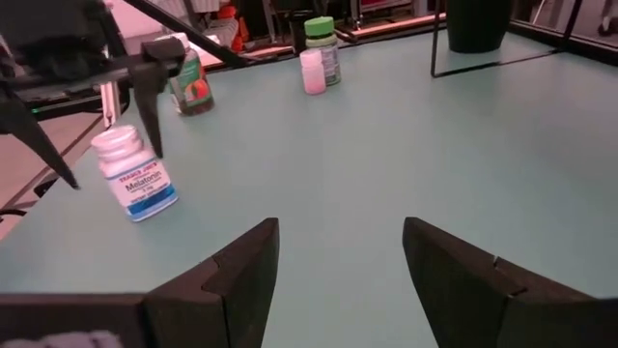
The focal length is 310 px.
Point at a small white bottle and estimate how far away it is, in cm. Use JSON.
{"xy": [129, 163], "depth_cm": 27.8}
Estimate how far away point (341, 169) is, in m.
0.321
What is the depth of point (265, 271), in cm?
8.5
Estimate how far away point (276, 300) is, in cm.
21.3
